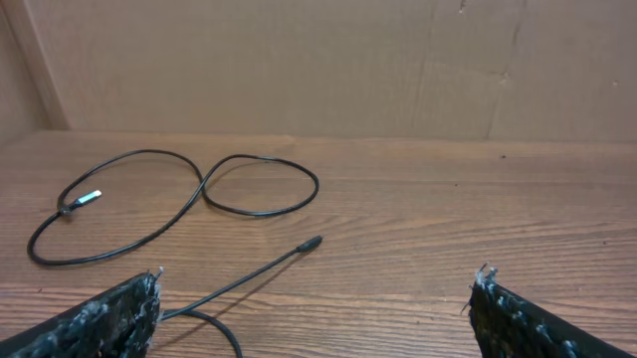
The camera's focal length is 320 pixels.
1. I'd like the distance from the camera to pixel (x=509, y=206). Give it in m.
Approx. 0.43 m
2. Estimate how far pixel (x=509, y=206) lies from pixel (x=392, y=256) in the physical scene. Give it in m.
Approx. 0.20 m
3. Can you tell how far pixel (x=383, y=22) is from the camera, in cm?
Approx. 53 cm
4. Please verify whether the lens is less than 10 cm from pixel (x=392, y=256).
No
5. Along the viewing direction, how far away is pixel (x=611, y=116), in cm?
Approx. 59 cm
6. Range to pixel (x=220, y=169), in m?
Approx. 0.50 m
